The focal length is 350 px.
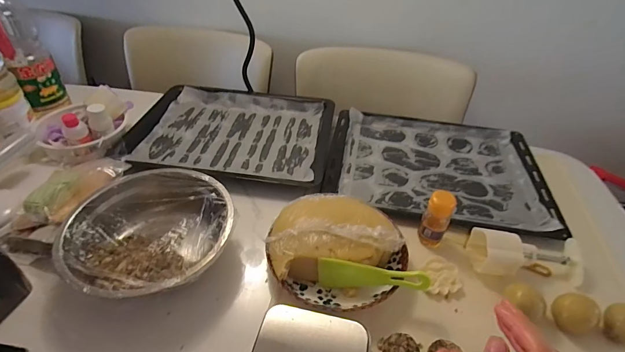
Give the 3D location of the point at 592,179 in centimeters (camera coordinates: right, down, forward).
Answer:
(52.0, 0.6, 64.8)

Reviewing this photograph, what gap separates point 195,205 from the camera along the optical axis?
0.49m

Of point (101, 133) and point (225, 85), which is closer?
point (101, 133)

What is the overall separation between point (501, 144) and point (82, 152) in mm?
800

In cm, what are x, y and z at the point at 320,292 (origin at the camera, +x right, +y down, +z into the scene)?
(1.0, 15.1, 45.5)

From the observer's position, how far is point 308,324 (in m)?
0.40

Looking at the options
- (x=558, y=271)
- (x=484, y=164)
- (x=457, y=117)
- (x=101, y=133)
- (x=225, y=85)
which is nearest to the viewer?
(x=558, y=271)

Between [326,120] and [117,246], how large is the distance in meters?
0.45

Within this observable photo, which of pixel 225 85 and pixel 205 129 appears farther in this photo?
pixel 225 85

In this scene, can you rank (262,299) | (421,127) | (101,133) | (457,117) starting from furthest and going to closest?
1. (457,117)
2. (421,127)
3. (101,133)
4. (262,299)

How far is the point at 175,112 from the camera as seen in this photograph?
29.39 inches

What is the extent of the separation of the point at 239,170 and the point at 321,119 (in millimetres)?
224

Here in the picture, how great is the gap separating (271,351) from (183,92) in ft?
2.00

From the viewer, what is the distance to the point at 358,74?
89.1 cm

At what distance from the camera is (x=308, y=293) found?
1.471 feet

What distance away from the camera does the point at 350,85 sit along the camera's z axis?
901mm

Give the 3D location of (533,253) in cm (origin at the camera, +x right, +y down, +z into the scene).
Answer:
(31.1, 10.8, 49.0)

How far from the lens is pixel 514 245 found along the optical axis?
46.9 cm

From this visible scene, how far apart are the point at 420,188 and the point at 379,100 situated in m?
0.37

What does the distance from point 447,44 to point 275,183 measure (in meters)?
1.20

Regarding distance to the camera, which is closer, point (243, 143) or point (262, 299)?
point (262, 299)

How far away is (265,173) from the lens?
62.9 centimetres

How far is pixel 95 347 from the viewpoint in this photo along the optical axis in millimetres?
409
